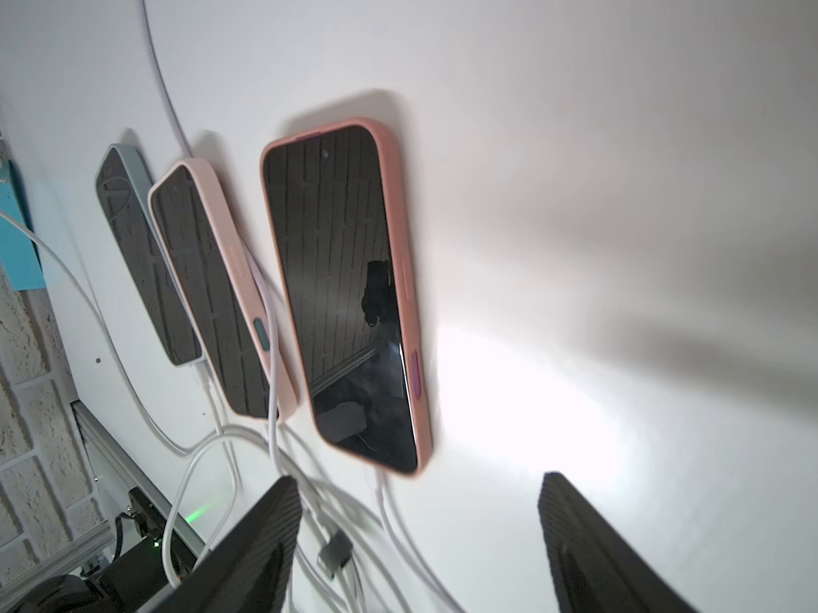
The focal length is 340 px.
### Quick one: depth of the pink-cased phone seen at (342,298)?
15.4 cm.

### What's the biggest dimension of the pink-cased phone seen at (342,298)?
14.5 cm.

